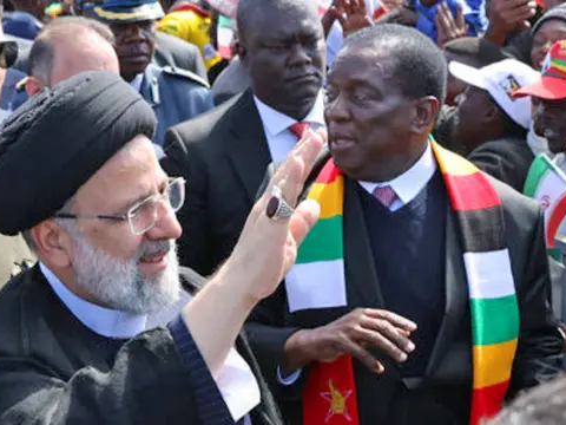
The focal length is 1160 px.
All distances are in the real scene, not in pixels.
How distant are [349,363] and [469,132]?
251 cm

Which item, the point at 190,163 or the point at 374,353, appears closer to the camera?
the point at 374,353

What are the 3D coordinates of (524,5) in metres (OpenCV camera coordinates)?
(1.49, -1.28, 7.17)

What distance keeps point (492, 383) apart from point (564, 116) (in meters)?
2.13

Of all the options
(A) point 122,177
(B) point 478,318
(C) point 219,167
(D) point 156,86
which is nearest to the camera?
(A) point 122,177

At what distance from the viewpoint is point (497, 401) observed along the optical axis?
3.65 meters

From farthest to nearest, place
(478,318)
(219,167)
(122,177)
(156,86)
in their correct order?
(156,86) > (219,167) > (478,318) > (122,177)

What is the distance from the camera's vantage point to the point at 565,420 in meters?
1.19

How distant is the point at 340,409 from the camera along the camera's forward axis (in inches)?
144

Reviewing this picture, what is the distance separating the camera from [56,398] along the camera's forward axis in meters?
2.44

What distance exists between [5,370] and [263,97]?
2.66m

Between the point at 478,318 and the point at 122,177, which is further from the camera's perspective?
the point at 478,318

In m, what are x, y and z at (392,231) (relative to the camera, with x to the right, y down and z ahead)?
(0.35, 0.06, 3.73)

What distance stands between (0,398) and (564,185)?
2.87 metres

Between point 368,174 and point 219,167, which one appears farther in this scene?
point 219,167

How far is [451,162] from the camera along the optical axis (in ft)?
12.7

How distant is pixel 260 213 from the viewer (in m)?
2.37

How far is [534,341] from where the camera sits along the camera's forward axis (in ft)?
12.6

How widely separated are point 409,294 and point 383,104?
62cm

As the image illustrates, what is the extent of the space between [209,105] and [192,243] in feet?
6.63

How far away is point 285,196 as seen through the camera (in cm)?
243

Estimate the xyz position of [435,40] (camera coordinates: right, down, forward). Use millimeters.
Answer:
(1030, -1157, 7848)

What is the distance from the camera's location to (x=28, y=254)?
3.66 m
